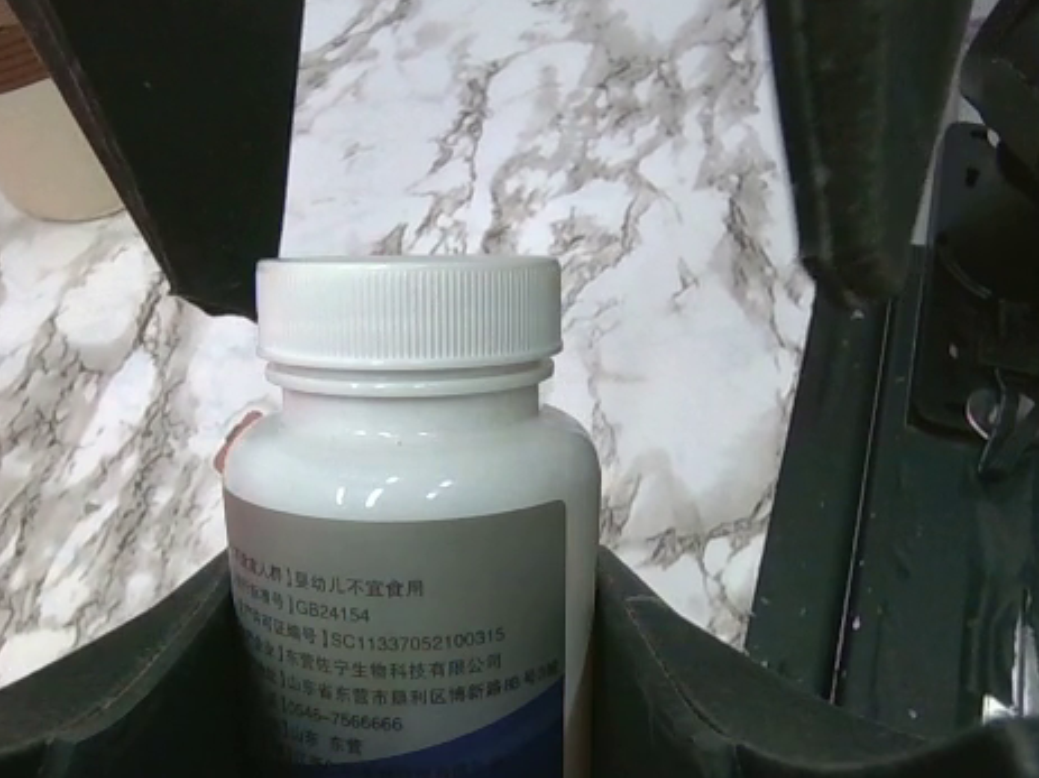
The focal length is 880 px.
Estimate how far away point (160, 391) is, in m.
0.409
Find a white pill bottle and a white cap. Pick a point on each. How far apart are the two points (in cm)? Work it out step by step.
White pill bottle: pixel (409, 507), depth: about 9.6 cm
White cap: pixel (380, 312), depth: about 9.7 cm
Offset across the image: about 2.2 cm
Depth offset = 9.7 - 9.6 = 0.1 cm
Total distance = sqrt(offset across the image^2 + depth offset^2) = sqrt(2.2^2 + 0.1^2) = 2.2 cm
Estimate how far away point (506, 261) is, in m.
0.099
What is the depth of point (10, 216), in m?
0.477
